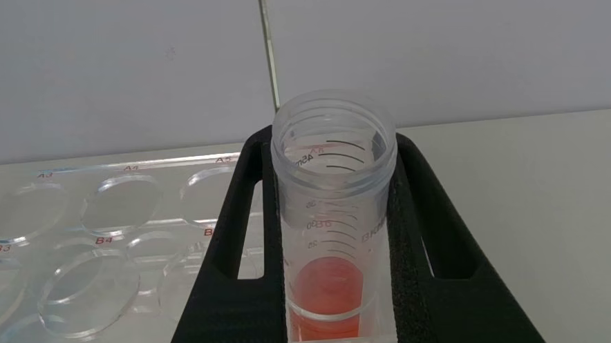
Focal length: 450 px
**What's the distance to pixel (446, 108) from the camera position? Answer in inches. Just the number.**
11.8

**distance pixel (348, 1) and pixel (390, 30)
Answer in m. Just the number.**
0.032

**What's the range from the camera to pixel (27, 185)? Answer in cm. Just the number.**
30.2

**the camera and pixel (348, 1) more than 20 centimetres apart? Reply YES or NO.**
YES

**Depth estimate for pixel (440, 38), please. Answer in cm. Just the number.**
26.4

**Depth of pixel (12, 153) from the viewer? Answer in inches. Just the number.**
12.3

